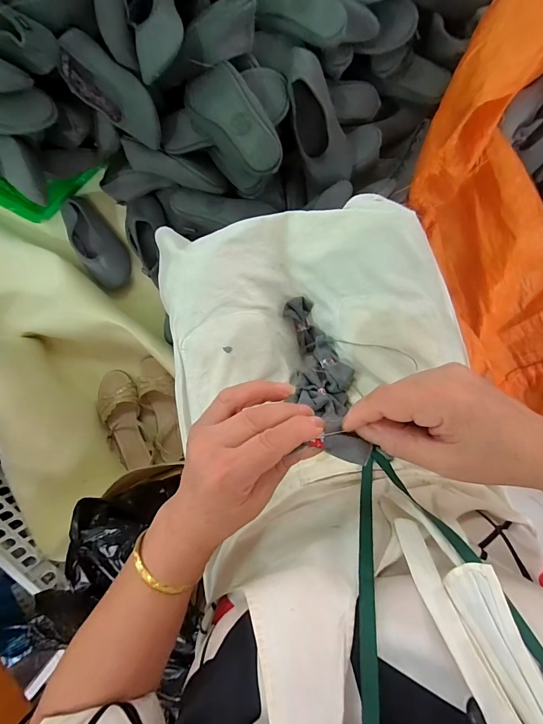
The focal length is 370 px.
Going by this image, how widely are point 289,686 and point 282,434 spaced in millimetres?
128

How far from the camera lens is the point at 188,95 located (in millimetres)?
644

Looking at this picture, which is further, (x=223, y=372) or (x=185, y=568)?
(x=223, y=372)

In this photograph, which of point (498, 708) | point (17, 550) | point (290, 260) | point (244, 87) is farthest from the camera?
point (17, 550)

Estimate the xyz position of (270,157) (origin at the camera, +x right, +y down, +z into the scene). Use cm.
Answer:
(-0.2, -34.0, 61.4)

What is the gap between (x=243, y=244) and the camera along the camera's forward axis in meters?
0.451

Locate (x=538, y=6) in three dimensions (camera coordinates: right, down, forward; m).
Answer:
(0.397, -0.530, 0.549)

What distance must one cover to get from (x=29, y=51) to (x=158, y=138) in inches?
8.55

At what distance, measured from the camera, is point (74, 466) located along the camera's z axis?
2.588ft

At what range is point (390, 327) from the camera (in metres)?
0.405

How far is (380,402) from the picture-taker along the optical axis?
24.3cm

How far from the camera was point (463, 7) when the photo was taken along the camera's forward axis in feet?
2.435

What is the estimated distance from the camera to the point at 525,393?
2.612 ft

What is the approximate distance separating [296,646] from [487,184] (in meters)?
0.811

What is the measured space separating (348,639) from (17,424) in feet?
2.492

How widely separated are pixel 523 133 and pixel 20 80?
88.8 cm

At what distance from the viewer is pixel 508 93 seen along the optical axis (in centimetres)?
58.6

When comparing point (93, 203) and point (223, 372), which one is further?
point (93, 203)

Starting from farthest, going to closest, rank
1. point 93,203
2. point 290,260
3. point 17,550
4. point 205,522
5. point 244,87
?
point 93,203 → point 17,550 → point 244,87 → point 290,260 → point 205,522

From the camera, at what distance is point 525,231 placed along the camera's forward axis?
688 millimetres

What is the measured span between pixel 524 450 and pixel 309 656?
168mm

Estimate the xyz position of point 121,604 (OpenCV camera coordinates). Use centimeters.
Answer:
(-11.4, 18.4, 28.2)

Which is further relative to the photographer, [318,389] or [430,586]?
[318,389]
